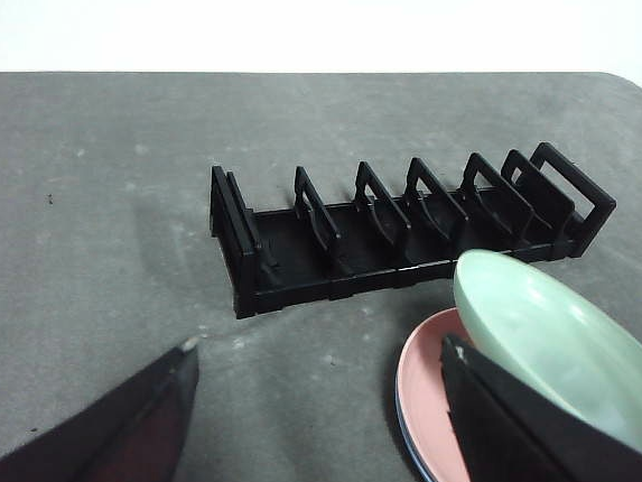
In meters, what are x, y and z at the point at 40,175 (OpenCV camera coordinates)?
(-0.292, -0.068, 0.532)

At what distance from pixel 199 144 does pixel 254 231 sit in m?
0.257

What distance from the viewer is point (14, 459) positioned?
76 mm

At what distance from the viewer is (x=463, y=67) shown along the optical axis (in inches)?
35.76

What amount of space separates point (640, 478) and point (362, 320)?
39.6 centimetres

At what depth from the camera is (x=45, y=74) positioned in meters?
0.677

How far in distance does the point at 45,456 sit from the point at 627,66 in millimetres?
1233

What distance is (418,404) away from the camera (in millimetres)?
390

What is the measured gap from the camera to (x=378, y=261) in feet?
1.662

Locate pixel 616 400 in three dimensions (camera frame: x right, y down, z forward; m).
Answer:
(0.209, 0.113, 0.363)

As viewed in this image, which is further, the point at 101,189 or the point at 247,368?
the point at 101,189

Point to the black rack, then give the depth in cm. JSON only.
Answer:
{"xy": [401, 224], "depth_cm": 46.0}

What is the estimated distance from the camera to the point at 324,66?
2.681 ft

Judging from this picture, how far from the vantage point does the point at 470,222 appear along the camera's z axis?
574 mm

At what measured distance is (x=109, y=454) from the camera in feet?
0.268

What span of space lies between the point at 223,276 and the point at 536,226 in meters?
0.345

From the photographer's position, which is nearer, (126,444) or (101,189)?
(126,444)

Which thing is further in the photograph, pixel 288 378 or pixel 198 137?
pixel 198 137
